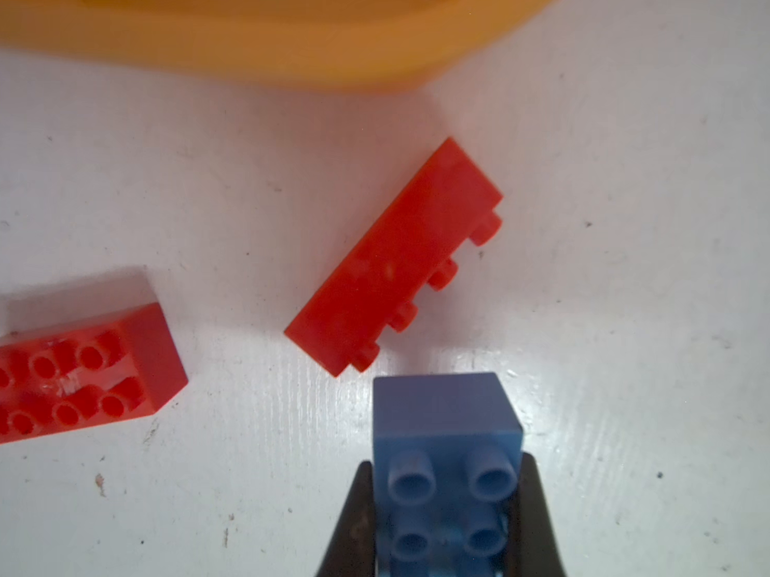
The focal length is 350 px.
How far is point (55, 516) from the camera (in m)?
0.151
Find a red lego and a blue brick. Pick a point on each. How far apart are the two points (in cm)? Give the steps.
Red lego: at (96, 371), depth: about 10.8 cm
Blue brick: at (445, 431), depth: about 7.3 cm
Offset in the image plane: about 10.3 cm
Depth offset = 10.8 - 7.3 = 3.5 cm
Distance = sqrt(offset in the image plane^2 + depth offset^2) = sqrt(10.3^2 + 3.5^2) = 10.9 cm
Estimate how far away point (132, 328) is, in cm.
11.4
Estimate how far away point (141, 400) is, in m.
0.115
